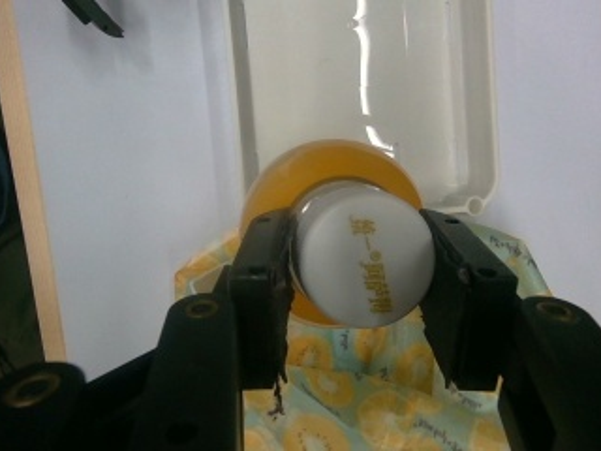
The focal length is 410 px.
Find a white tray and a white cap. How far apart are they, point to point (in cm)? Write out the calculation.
White tray: pixel (367, 70), depth: about 33.5 cm
White cap: pixel (365, 252), depth: about 8.9 cm
Gap across the image: about 13.7 cm
Depth gap = 33.5 - 8.9 = 24.6 cm
Straight-line distance = sqrt(gap across the image^2 + depth gap^2) = sqrt(13.7^2 + 24.6^2) = 28.2 cm
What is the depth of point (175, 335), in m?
0.065
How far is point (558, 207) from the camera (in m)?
0.381
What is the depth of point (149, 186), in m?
0.314
